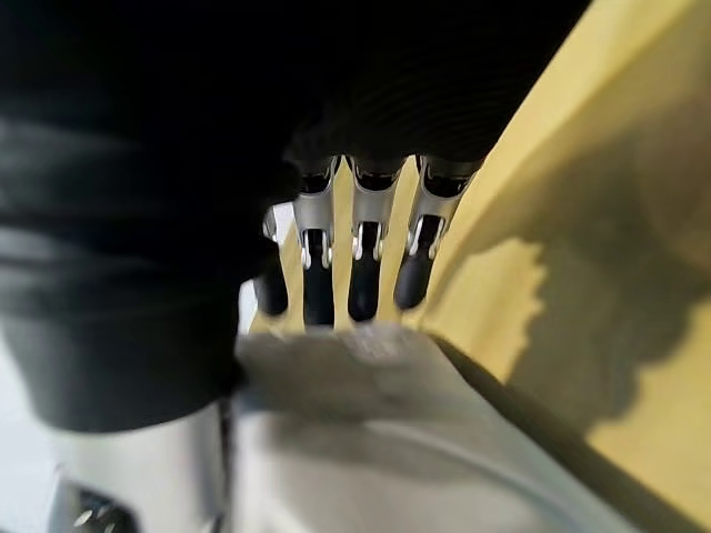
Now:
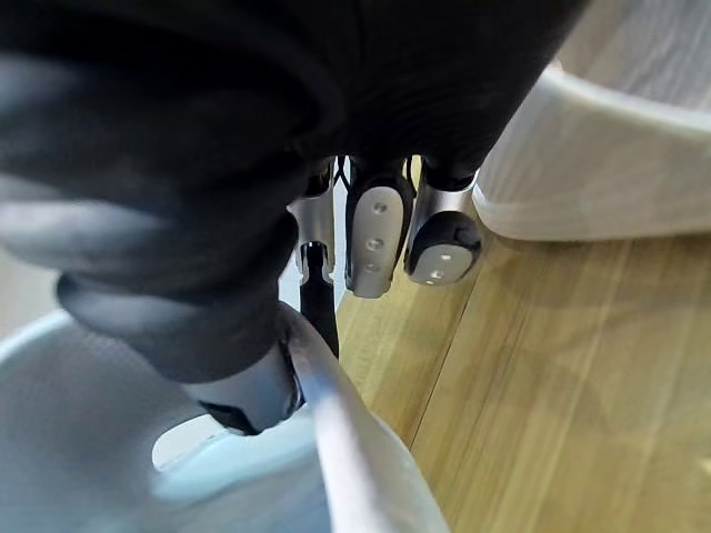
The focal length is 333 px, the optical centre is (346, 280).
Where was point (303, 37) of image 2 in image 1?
on the gripper
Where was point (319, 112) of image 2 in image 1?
on the gripper
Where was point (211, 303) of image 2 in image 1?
on the gripper
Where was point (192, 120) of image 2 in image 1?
on the gripper
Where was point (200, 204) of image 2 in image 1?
on the gripper
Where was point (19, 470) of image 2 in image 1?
out of view
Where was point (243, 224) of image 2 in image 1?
on the gripper
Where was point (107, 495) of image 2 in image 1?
out of view
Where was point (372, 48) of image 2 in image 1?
on the gripper
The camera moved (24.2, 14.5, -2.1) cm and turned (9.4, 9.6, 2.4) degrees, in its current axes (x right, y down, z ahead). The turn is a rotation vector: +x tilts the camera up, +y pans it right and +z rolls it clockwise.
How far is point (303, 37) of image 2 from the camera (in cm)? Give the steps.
Match in image 1: it moves with the camera, so can't triangulate
Estimated depth ≈ 4.2 cm
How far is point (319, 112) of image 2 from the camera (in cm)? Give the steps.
Match in image 1: it moves with the camera, so can't triangulate
Estimated depth ≈ 5.5 cm
